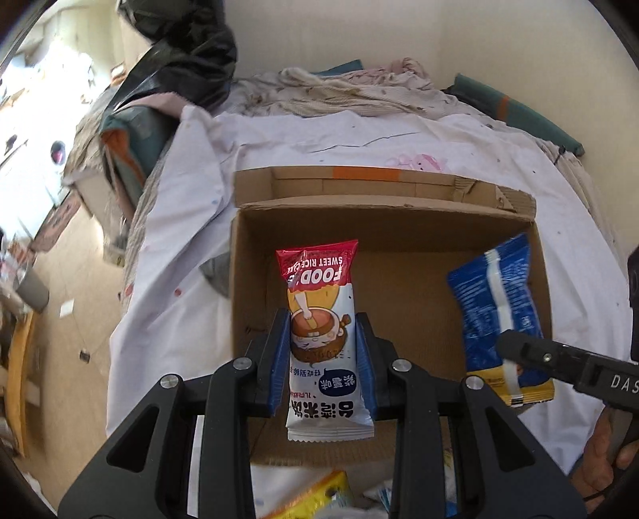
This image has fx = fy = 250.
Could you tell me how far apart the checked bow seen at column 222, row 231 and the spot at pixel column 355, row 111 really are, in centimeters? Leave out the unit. No checked bow visible
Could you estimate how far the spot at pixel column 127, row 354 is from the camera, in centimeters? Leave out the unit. 21.1
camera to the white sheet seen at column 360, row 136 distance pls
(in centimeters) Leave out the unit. 60.9
